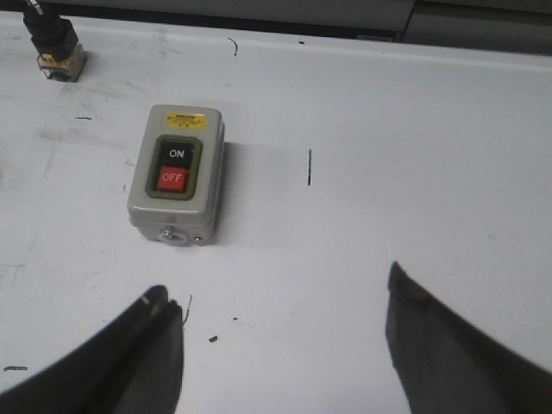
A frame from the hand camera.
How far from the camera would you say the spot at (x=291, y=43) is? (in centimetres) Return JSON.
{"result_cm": 44.7}
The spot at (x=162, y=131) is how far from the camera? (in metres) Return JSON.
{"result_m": 0.319}
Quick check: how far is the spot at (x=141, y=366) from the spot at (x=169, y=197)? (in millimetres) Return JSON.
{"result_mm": 209}
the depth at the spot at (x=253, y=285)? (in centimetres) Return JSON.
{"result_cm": 31.8}
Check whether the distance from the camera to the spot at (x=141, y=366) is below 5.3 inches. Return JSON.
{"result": true}
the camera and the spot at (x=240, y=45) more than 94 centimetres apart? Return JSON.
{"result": false}
